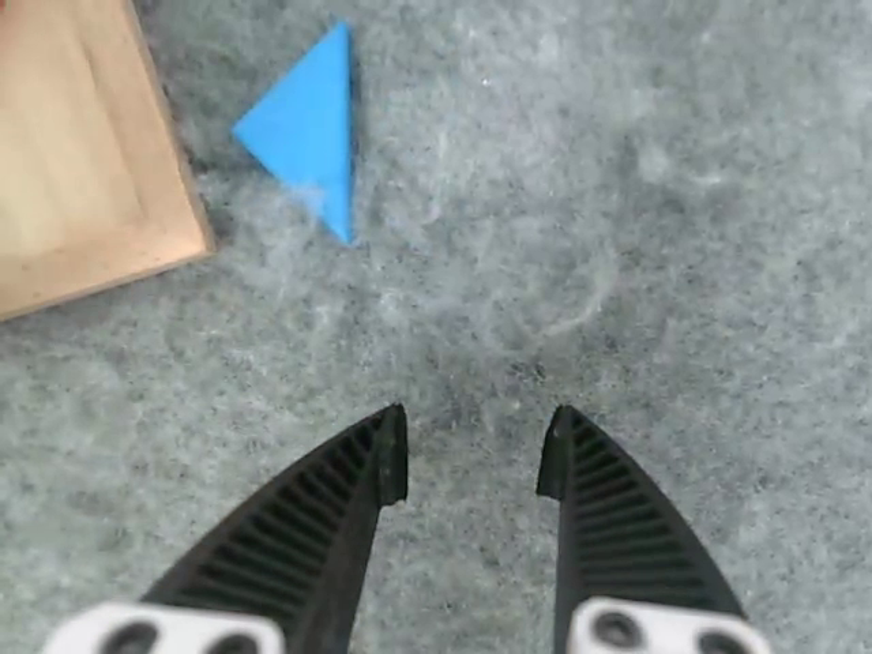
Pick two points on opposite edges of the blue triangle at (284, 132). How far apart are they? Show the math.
Real size ≈ 2.5 cm
Endpoints: (233, 132), (350, 132)
Size in the image = 350 - 233 = 117 px
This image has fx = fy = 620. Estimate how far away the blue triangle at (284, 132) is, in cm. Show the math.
Depth = focal length * real size / size in the image = 620 * 2.5 / 117 = 13.2 cm
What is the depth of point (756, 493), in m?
0.156
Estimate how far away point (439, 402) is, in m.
0.146
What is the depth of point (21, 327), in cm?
13.7
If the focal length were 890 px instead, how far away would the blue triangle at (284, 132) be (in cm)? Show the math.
Depth = focal length * real size / size in the image = 890 * 2.5 / 117 = 19.0 cm
